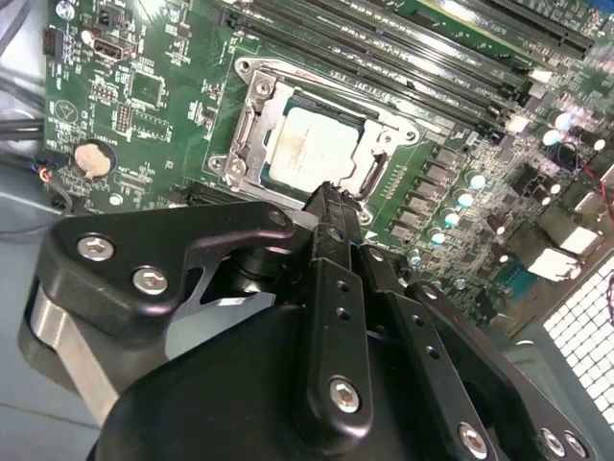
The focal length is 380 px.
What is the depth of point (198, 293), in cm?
9.4
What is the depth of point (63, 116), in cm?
20.7
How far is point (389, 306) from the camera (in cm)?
9.7
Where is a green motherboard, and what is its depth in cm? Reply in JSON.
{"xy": [420, 105], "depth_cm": 19.5}
